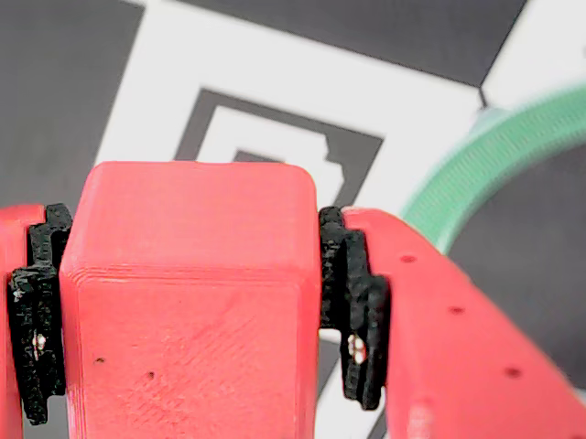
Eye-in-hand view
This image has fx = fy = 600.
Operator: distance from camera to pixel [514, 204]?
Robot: 10.7 cm
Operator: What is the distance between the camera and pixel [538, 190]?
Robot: 10.6 cm
